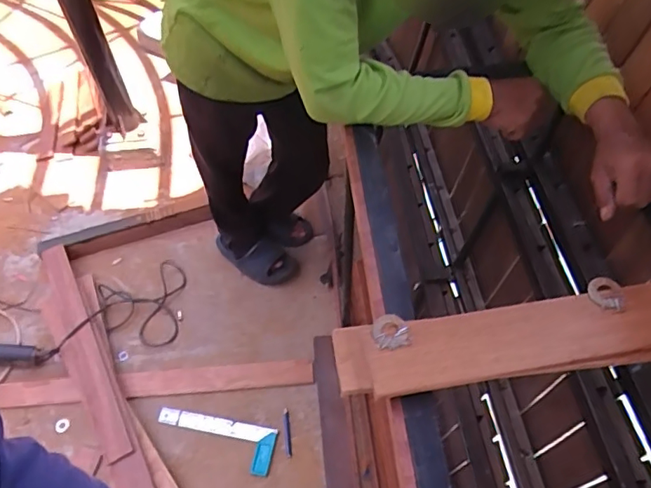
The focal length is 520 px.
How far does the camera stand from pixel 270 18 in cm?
81.0

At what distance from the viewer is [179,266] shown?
1.560 metres

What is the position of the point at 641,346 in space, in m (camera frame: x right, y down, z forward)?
(0.295, 0.096, 0.487)

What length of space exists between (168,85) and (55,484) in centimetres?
201.0

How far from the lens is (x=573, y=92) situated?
0.734 meters

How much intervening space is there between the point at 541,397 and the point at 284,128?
77.4 centimetres

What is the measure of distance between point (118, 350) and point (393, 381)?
113.2 centimetres

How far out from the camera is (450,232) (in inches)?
50.70

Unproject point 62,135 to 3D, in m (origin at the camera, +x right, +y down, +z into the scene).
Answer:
(-0.942, -0.389, 1.868)

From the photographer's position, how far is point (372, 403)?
1.277 meters

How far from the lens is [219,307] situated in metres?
1.494

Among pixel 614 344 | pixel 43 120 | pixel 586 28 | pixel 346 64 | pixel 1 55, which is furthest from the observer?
pixel 1 55

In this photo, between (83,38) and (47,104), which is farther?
(47,104)

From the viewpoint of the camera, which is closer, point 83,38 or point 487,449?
point 487,449

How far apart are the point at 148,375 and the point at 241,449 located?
322 millimetres

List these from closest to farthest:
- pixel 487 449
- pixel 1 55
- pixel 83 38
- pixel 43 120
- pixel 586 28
1. pixel 586 28
2. pixel 487 449
3. pixel 83 38
4. pixel 43 120
5. pixel 1 55

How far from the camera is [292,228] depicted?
160.6 cm

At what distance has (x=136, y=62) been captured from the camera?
74.55 inches

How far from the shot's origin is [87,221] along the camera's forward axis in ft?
5.265

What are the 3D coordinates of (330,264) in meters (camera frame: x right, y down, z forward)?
(0.016, 0.061, 1.538)

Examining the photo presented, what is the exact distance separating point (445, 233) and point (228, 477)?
2.564 feet

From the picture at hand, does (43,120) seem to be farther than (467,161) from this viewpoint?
Yes

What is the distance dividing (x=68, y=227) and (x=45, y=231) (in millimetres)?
99
